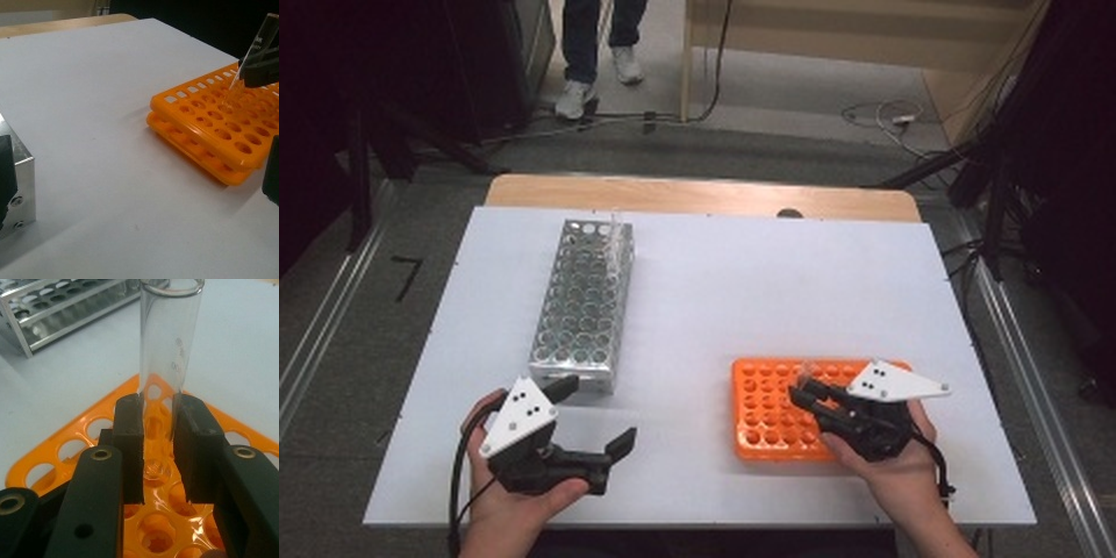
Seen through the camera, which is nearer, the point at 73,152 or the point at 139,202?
the point at 139,202

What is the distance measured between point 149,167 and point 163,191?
0.03m

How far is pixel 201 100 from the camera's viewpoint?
303 mm

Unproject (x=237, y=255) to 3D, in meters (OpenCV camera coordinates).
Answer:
(0.082, 0.098, 0.221)

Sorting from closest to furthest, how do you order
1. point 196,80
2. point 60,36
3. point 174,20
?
point 196,80
point 60,36
point 174,20

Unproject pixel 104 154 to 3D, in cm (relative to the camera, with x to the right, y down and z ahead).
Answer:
(-3.9, 1.6, 26.9)

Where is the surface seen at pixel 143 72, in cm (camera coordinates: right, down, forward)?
(0.6, -11.3, 43.1)

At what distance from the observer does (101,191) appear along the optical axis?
0.766 ft

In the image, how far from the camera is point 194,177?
0.28 m

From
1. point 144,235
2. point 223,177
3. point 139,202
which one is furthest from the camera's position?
point 223,177

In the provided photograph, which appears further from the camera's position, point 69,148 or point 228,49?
point 228,49

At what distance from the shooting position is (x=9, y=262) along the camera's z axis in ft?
0.55

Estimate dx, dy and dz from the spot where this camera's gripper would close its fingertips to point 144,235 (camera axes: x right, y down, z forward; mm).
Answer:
(6, 78, 100)

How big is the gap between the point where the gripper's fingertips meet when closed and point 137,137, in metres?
0.19

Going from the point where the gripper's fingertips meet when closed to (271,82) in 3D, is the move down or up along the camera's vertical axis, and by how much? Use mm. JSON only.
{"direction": "up", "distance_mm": 58}

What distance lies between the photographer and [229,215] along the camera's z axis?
0.25 meters

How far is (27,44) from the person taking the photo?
0.42 metres

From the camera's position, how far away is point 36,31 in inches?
20.09

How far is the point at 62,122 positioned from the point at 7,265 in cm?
16.5

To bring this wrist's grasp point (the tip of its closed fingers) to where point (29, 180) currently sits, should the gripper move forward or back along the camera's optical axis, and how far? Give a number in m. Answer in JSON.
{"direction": "forward", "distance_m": 0.049}

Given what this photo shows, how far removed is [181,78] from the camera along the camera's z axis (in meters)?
0.45

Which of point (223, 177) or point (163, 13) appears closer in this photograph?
point (223, 177)

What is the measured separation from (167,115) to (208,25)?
3.726 ft

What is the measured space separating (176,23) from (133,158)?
50.45 inches

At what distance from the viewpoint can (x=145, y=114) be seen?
1.120 feet

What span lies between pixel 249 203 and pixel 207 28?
46.15 inches

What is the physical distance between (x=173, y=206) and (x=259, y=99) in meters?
0.19
